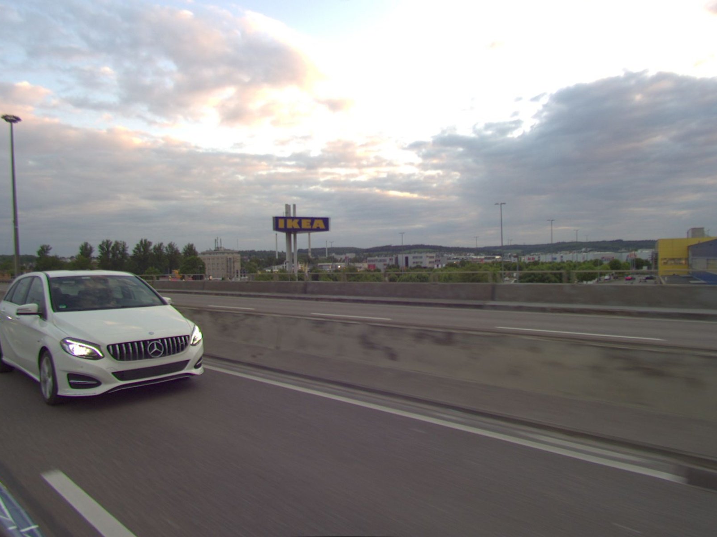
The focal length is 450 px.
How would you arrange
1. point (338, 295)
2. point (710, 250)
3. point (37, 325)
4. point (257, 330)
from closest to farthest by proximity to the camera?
point (37, 325) < point (257, 330) < point (338, 295) < point (710, 250)

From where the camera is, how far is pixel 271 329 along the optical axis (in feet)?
25.6

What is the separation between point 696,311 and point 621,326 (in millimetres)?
3016

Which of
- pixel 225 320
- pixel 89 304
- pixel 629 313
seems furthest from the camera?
pixel 629 313

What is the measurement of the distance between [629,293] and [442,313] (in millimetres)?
5099

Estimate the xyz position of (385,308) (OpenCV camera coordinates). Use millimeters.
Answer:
(934, 1353, 15749)

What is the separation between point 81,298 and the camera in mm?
7873

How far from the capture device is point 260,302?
19.9 m

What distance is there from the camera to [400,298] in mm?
17420

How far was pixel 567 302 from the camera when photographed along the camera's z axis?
13531 millimetres

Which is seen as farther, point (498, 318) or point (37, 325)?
point (498, 318)

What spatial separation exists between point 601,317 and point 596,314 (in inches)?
32.7

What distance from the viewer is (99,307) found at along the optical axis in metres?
6.62

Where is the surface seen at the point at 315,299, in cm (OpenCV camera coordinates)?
(-189, 132, 1966)

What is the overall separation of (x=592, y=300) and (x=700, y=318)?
2.62m

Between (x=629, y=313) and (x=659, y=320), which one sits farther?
(x=629, y=313)

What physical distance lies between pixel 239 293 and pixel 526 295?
15557 millimetres

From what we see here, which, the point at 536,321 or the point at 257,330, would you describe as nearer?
the point at 257,330

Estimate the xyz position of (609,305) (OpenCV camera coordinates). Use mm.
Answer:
(7012, 1016, 12698)

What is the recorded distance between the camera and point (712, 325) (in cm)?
961

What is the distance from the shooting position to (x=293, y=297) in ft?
67.8

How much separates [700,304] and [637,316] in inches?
58.9

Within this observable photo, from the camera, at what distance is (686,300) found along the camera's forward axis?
11729 mm
